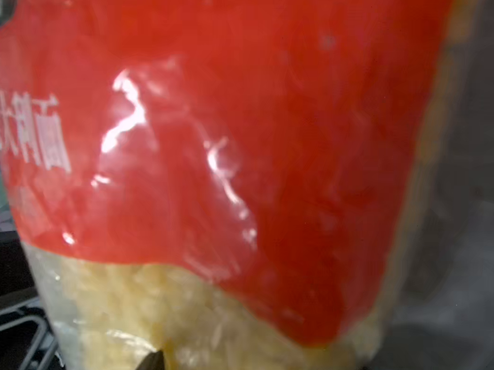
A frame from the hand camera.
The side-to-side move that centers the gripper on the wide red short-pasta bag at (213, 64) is 0.2 inches to the left.
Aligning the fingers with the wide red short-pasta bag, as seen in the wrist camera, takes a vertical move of 3.2 inches up.
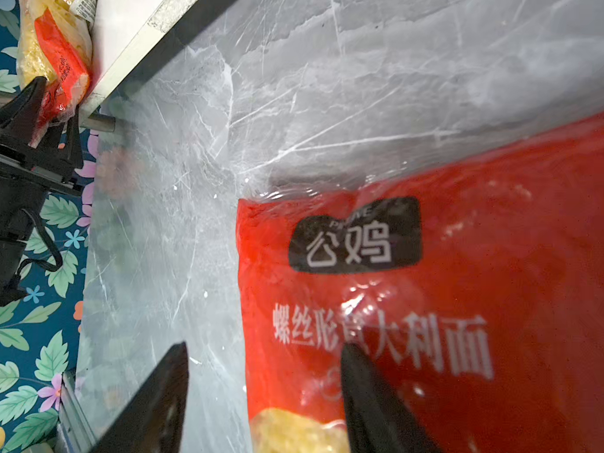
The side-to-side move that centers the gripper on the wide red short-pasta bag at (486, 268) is 2.3 inches to the right.
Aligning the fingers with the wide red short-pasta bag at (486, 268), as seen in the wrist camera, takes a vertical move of 1.4 inches up.
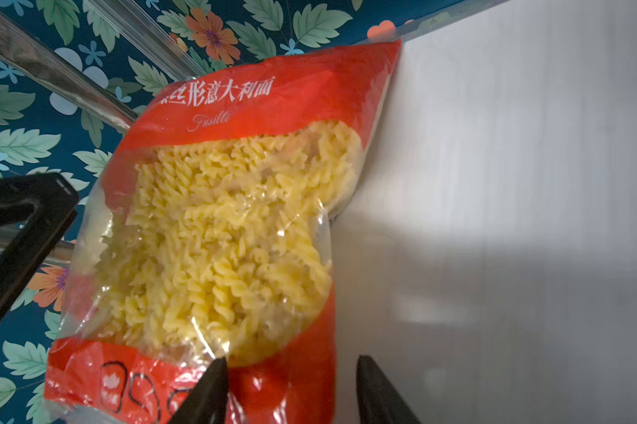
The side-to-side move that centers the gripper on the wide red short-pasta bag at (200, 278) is 1.4 inches to the left.
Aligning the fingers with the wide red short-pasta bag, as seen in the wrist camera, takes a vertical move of 0.8 inches up.
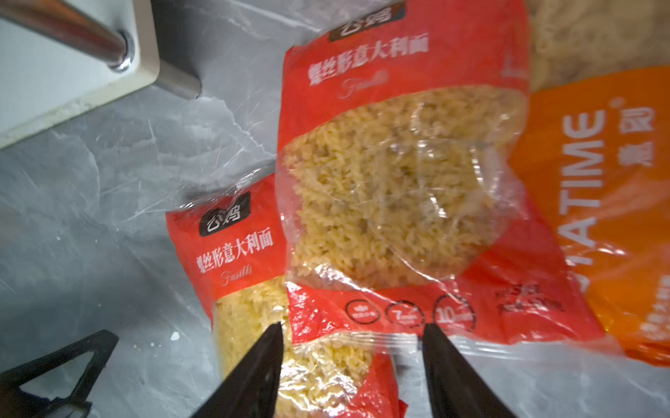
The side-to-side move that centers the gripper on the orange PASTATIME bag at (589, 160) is 4.9 inches to the right.
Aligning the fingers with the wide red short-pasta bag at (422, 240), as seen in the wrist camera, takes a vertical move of 0.4 inches up.
